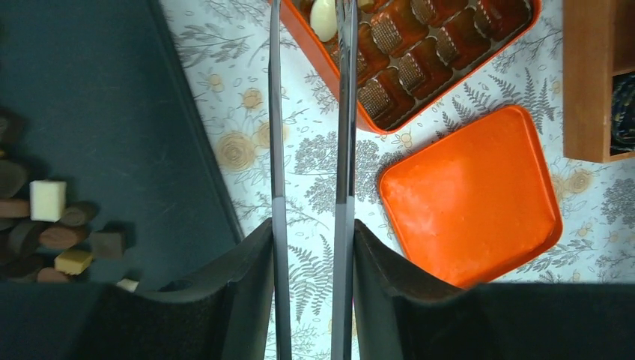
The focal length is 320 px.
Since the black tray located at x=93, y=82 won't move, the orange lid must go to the left in the image to meet it.
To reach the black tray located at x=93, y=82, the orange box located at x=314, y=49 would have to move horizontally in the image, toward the left.
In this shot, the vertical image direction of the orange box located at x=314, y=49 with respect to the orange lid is up.
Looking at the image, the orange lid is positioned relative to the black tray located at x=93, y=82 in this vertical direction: down.
